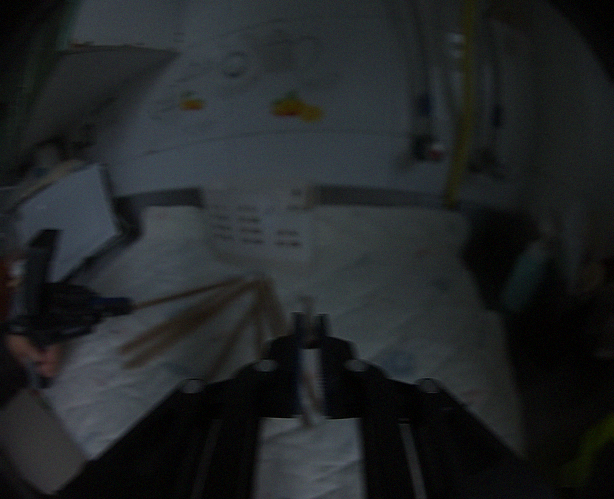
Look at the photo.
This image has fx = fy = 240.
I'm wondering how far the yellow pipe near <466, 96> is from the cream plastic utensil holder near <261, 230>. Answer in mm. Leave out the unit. 422
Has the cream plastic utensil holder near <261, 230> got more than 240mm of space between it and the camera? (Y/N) Y
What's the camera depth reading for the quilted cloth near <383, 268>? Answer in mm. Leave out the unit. 395
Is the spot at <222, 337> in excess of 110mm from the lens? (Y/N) Y
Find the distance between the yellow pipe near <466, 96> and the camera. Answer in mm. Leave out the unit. 251
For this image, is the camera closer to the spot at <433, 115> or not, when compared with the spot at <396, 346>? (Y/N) N
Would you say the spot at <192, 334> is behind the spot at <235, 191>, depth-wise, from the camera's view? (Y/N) N
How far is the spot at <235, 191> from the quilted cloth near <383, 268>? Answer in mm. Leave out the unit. 276
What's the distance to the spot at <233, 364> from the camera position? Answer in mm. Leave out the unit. 244
